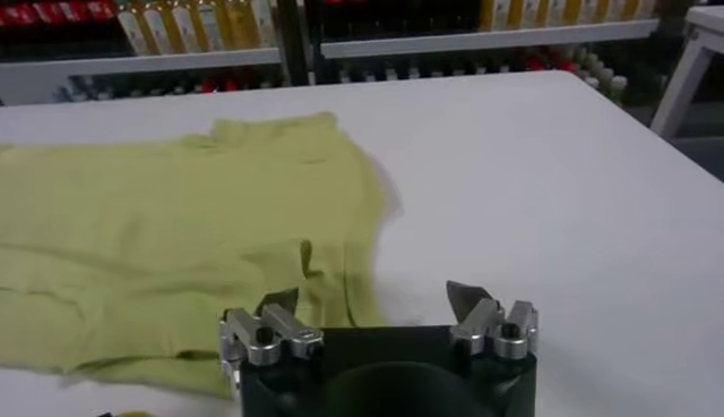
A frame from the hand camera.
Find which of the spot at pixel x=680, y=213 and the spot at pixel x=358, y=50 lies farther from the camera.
spot at pixel x=358, y=50
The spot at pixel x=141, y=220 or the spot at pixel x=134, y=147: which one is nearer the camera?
spot at pixel x=141, y=220
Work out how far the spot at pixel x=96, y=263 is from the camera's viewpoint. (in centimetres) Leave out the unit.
31.3
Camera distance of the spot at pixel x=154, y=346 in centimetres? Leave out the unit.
24.9
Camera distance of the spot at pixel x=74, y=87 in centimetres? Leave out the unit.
127.1
